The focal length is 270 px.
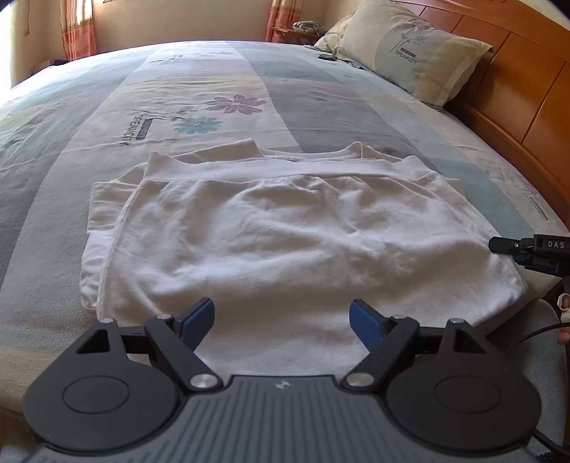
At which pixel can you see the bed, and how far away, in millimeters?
(71, 221), 199 millimeters

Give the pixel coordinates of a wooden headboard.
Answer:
(516, 103)

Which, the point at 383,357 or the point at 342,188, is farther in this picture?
the point at 342,188

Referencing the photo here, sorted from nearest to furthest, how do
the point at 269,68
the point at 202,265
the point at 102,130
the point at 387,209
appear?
the point at 202,265
the point at 387,209
the point at 102,130
the point at 269,68

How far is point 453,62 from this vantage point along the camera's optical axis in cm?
59.0

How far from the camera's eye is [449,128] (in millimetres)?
593

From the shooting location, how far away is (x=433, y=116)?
24.86 inches

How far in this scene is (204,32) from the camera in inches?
68.40

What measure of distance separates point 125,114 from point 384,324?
1.560 feet

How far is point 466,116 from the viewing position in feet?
2.338

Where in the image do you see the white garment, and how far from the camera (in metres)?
(285, 232), 0.210 metres

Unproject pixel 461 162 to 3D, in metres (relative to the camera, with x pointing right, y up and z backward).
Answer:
(0.368, 0.163, -0.439)

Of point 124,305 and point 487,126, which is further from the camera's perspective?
point 487,126

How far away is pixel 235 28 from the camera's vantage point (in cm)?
178.2

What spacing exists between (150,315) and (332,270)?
13.1 centimetres

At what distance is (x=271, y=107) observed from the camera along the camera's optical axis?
433mm

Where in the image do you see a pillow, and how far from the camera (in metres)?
(409, 50), 0.682 metres

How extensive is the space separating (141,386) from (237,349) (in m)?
0.112

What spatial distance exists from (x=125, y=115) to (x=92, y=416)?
0.460m

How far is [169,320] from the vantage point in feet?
0.327

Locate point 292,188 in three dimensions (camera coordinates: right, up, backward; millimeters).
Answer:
(9, 49, -243)
